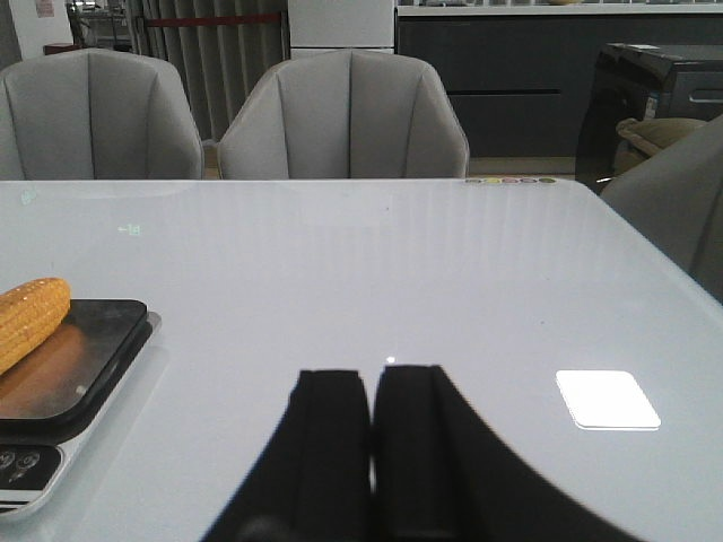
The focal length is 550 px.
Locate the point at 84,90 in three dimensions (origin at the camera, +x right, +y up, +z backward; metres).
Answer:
(-0.556, 0.338, -1.138)

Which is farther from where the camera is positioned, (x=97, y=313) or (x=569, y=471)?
(x=97, y=313)

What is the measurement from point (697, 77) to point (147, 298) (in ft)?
5.276

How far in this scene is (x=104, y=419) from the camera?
1.232ft

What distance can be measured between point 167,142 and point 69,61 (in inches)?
11.07

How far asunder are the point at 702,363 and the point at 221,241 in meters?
0.489

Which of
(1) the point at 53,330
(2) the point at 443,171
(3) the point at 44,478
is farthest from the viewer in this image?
(2) the point at 443,171

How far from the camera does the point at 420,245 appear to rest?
0.637 m

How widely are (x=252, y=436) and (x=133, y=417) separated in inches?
3.34

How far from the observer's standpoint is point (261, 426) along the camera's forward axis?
371mm

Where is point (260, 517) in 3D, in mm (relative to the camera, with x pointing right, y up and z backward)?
(-12, -32, -69)

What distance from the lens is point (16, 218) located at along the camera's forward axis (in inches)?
28.76

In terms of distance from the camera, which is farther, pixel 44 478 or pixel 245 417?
pixel 245 417

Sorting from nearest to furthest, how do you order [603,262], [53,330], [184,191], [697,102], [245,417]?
[245,417], [53,330], [603,262], [184,191], [697,102]

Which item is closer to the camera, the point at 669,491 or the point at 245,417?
the point at 669,491

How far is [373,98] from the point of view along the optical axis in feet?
3.653

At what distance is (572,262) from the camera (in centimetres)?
59.3

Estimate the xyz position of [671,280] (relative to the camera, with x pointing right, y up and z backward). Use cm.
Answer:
(30.9, -2.3, -55.3)

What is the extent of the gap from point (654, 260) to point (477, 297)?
0.709ft

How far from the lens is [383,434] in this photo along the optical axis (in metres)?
0.093

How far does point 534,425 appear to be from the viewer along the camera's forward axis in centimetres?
37.1

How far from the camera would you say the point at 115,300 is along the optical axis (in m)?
0.450

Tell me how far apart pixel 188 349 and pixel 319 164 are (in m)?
0.742
